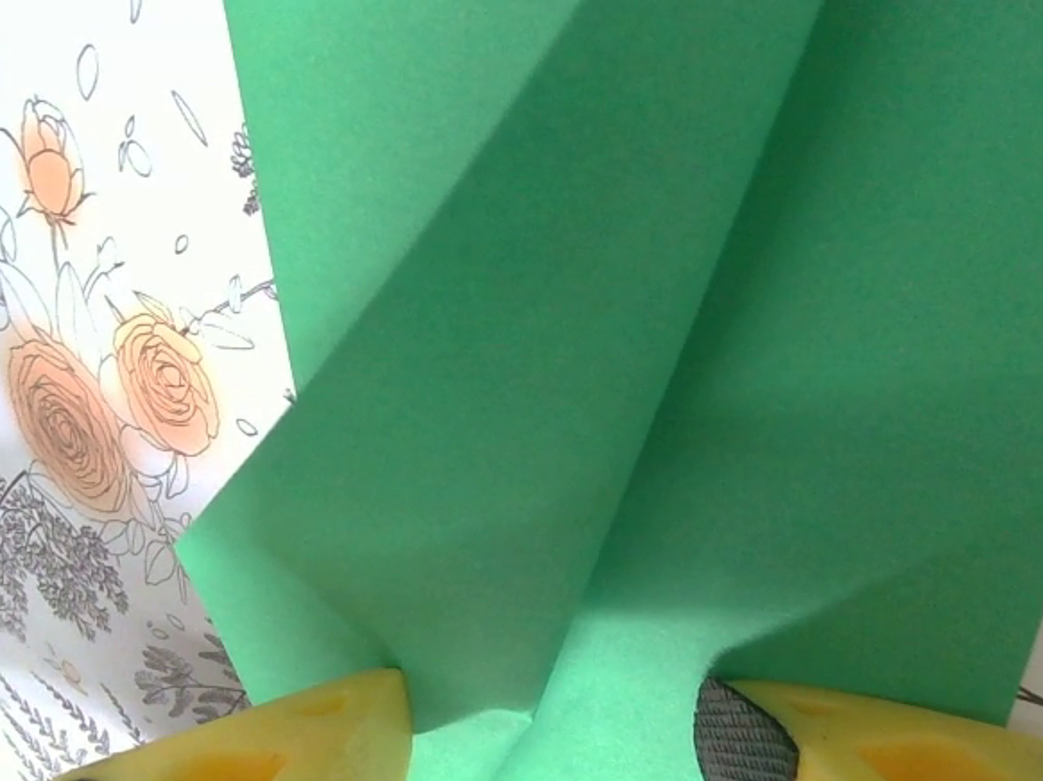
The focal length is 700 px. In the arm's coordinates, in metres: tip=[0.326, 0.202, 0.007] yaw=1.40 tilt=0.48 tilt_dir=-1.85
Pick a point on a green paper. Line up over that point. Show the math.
Green paper: pixel (843, 506)
Where the gripper would land: (591, 675)
Gap right in the image ~ 0.029 m
Gap up in the image ~ 0.033 m
Image right, in the arm's axes = (cos(yaw), sin(yaw)) = (cos(1.40), sin(1.40)) = (0.170, 0.985)
Image up, in the arm's axes = (-sin(yaw), cos(yaw)) = (-0.985, 0.170)
Move = gap right * image right + gap up * image up = 0.029 * (0.170, 0.985) + 0.033 * (-0.985, 0.170) = (-0.028, 0.034) m
Target = tip + move = (0.326, 0.202) + (-0.028, 0.034) = (0.298, 0.236) m
Distance to move = sqrt((-0.028)**2 + 0.034**2) = 0.044 m
Lined up to begin with (within 0.02 m)? 0.044 >= 0.02, so no
